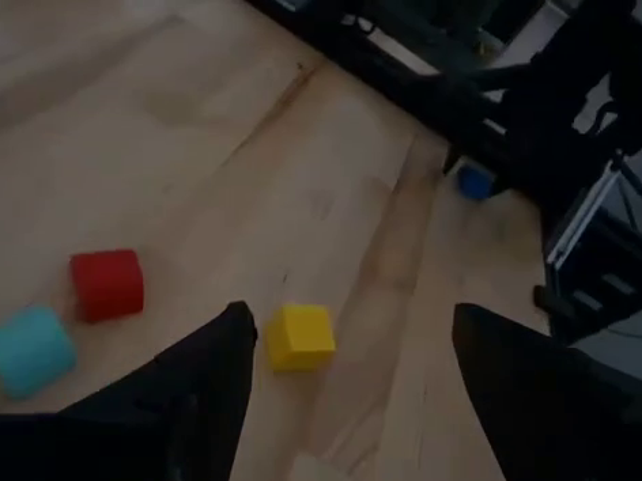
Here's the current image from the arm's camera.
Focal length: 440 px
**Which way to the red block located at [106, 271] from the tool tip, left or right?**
Looks like left.

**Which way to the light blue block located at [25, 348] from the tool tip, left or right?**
Looks like left.

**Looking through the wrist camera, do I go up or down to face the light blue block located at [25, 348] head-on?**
Down, in the camera frame.

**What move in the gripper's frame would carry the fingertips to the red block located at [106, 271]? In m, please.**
You'd move 0.122 m to the left, 0.034 m down and 0.115 m forward.

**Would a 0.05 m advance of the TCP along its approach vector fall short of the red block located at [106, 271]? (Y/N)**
Y.

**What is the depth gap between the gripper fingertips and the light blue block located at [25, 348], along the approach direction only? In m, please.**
About 0.070 m along the axis.

